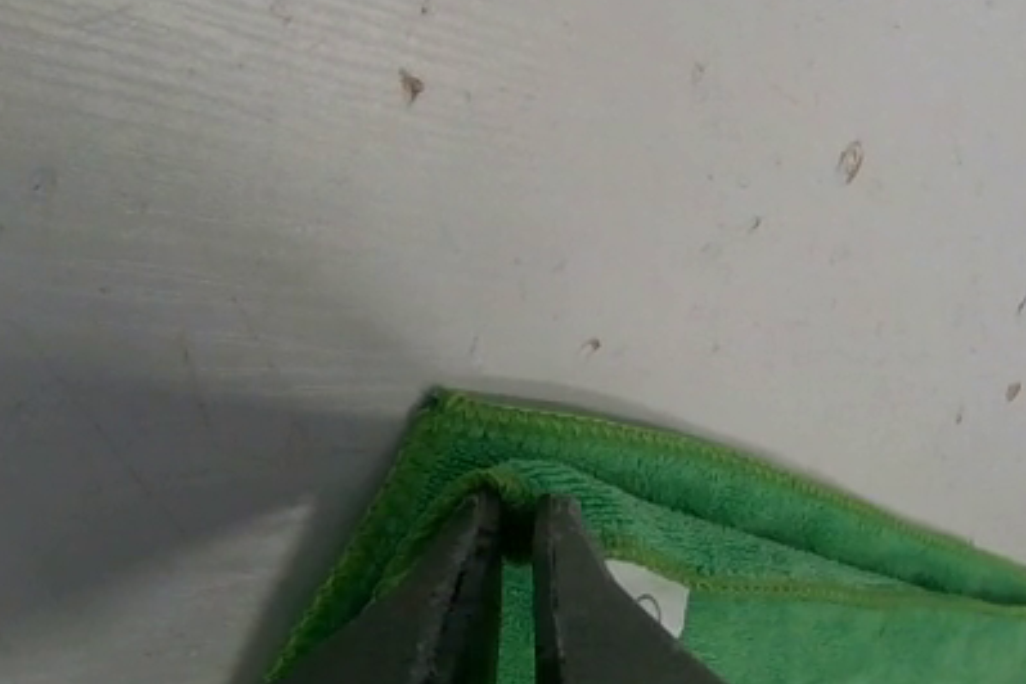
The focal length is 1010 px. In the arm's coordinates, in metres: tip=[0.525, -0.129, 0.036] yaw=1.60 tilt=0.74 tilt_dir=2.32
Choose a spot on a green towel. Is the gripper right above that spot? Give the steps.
Green towel: at (837, 610)
Where the gripper would land: (464, 456)
Gap right in the image ~ 0.102 m
Gap up in the image ~ -0.074 m
Image right, in the arm's axes = (cos(yaw), sin(yaw)) = (cos(1.60), sin(1.60)) = (-0.029, 1.000)
Image up, in the arm's axes = (-sin(yaw), cos(yaw)) = (-1.000, -0.029)
Move = gap right * image right + gap up * image up = 0.102 * (-0.029, 1.000) + (-0.074) * (-1.000, -0.029) = (0.071, 0.104) m
New position = tip + move = (0.525, -0.129) + (0.071, 0.104) = (0.596, -0.025) m
Length of the move = sqrt(0.071**2 + 0.104**2) = 0.126 m
Lined up (within 0.02 m)? 0.126 >= 0.02, so no
